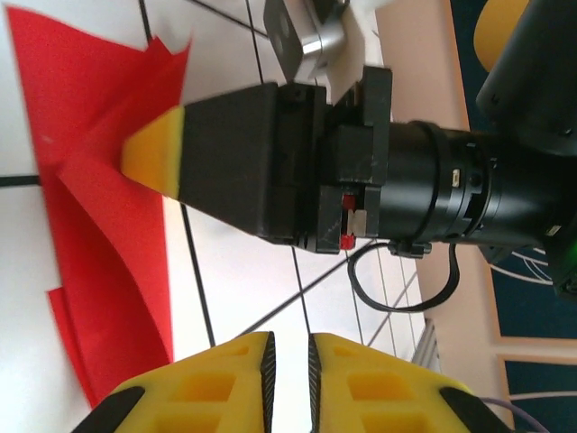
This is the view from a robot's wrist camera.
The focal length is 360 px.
[request] From the jaws, how far left or right is the bright red paper sheet at [93, 89]? Roughly is fine.
[reply] left 83 mm
[request] how far is the bright red paper sheet at [93, 89] in front of gripper along the direction its pointing
Roughly is fine.
[reply] around 88 mm
